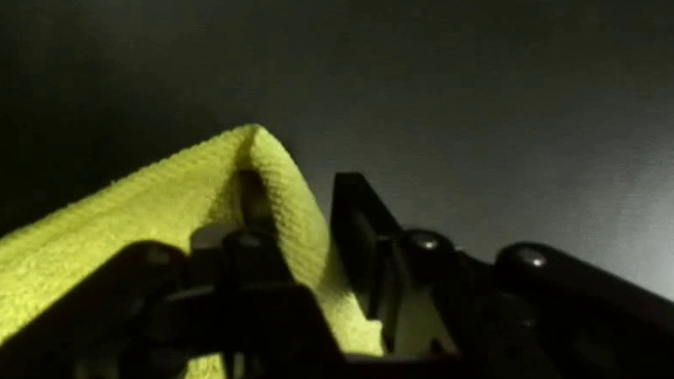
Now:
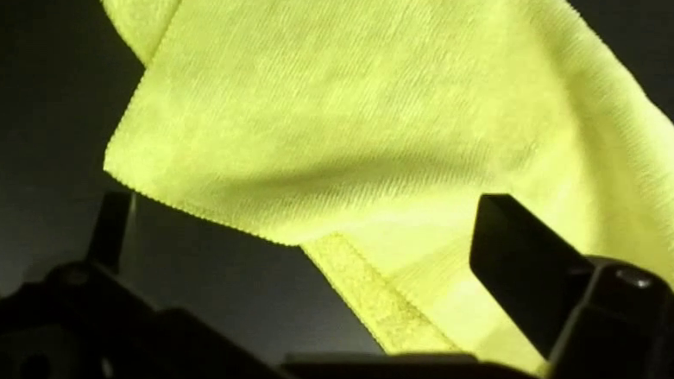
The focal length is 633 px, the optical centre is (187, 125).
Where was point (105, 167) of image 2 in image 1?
out of view
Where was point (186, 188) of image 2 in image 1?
out of view
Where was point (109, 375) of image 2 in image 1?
on the gripper
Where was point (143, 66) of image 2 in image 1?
out of view
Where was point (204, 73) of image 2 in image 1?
out of view
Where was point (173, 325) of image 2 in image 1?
on the gripper
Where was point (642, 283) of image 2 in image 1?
on the gripper
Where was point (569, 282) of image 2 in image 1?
on the gripper
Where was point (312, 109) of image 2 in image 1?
out of view
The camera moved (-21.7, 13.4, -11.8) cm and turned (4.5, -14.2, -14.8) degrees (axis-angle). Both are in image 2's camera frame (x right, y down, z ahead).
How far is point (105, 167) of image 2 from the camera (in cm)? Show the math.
In image 1: out of view, so can't triangulate
Estimated depth ≈ 28.3 cm
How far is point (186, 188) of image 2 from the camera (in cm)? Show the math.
In image 1: out of view, so can't triangulate
Estimated depth ≈ 28.0 cm
